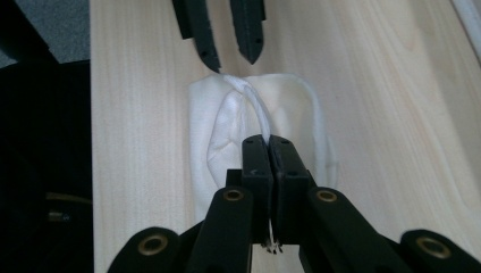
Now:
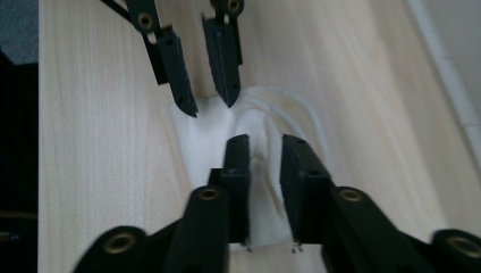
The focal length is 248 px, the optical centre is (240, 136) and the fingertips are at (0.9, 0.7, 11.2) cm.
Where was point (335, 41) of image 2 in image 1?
[369, 32]
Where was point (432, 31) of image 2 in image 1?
[478, 17]
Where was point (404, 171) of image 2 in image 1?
[441, 163]
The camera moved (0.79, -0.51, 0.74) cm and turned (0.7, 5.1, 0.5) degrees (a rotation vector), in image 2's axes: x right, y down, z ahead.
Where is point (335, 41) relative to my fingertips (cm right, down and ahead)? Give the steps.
In image 1: (369, 32)
Lens distortion: small
Corrected for the turn = (369, 32) rotated by (-0.7, -5.1, -0.5) degrees = (341, 39)
Parallax in x = 341 - 335 = 6 px, too small to triangulate
Estimated depth ≈ 19.0 cm
Right of the camera = (x - centre x) * depth / focal length = (335 - 240) * 19.0 / 248 = 7.3 cm
Down from the camera = (y - centre y) * depth / focal length = (41 - 136) * 19.0 / 248 = -7.3 cm
From the fingertips = (right, down, depth) - fingertips = (7.3, -7.3, 19.0) - (0.9, 0.7, 11.2) = (6.4, -8.0, 7.8) cm
Between the fingers? no
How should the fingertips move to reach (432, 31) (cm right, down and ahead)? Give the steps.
In image 1: (478, 17)
Lens distortion: small
Corrected for the turn = (478, 17) rotated by (-0.7, -5.1, -0.5) degrees = (437, 28)
Parallax in x = 437 - 432 = 5 px, too small to triangulate
Estimated depth ≈ 19.0 cm
Right of the camera ≈ 14.9 cm
Down from the camera ≈ -8.1 cm
From the fingertips = (right, down, depth) - fingertips = (14.9, -8.1, 19.0) - (0.9, 0.7, 11.2) = (14.0, -8.8, 7.8) cm
Between the fingers? no
